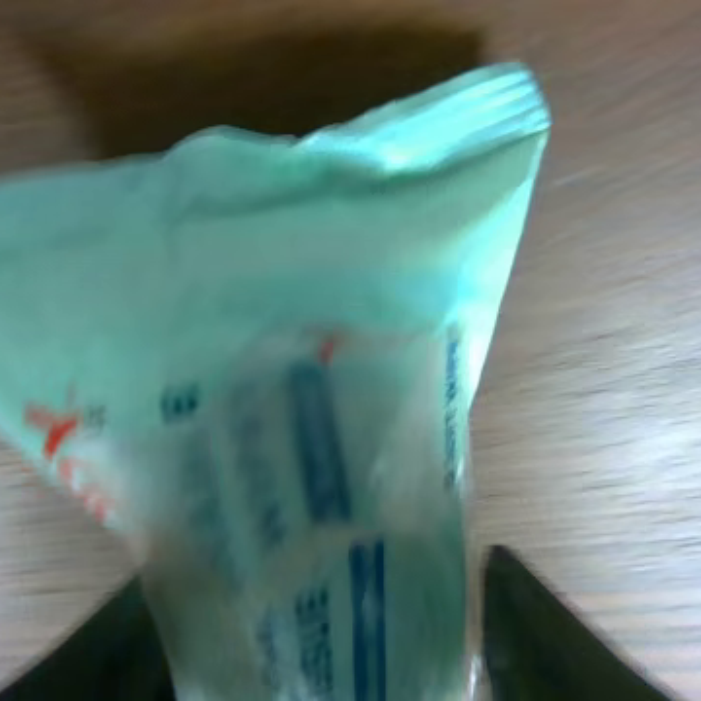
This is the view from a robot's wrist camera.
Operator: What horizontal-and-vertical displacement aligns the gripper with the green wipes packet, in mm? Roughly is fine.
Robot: 17 millimetres left, then 39 millimetres up.
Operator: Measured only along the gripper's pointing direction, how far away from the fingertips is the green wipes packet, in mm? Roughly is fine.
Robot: 10 millimetres.
